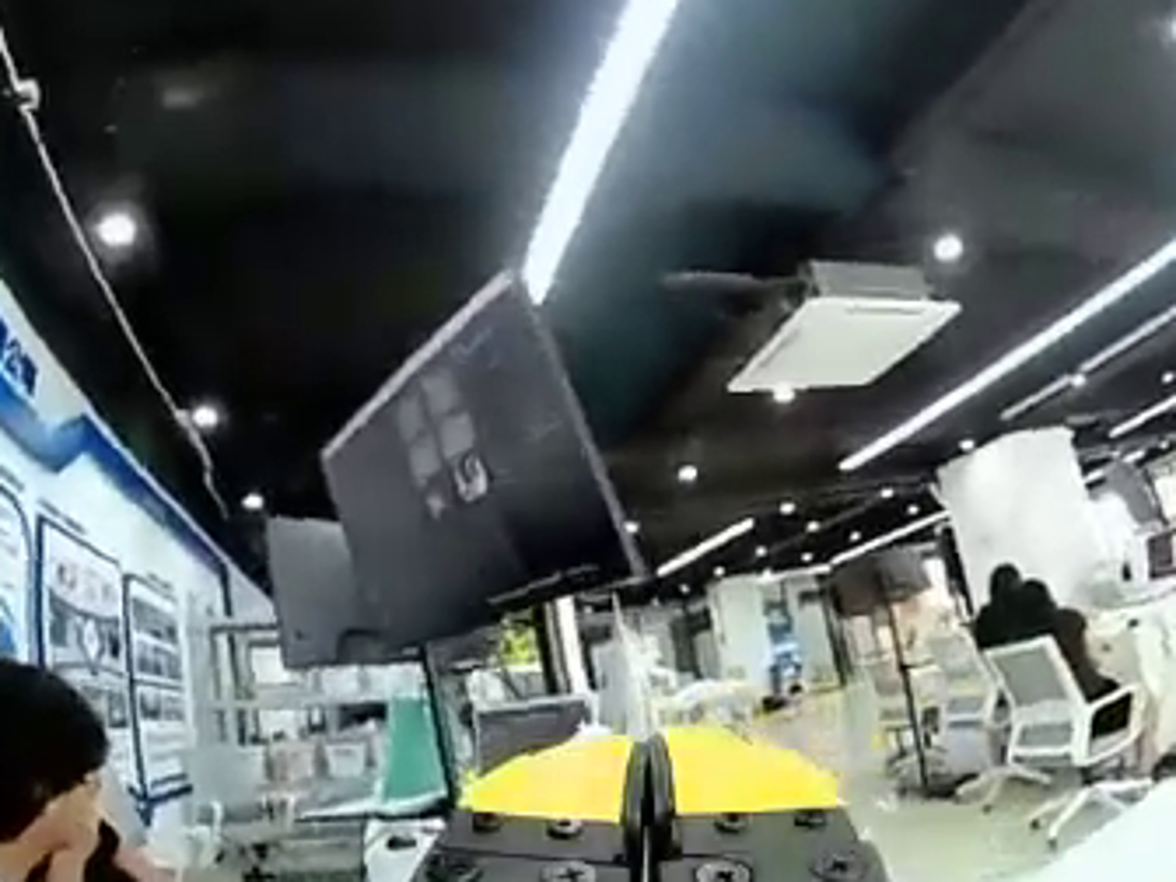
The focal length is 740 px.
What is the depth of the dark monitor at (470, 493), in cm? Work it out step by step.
Real span ≈ 33.7 cm
Endpoints: (417, 354), (514, 606)
Apparent span = √((514 − 417)² + (606 − 354)²) = 270 px
Depth = focal length × real span ÷ apparent span = 740 × 33.7 ÷ 270 = 92.4 cm
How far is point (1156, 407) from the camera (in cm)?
567.8
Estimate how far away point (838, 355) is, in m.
3.636
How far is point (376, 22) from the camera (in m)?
1.912
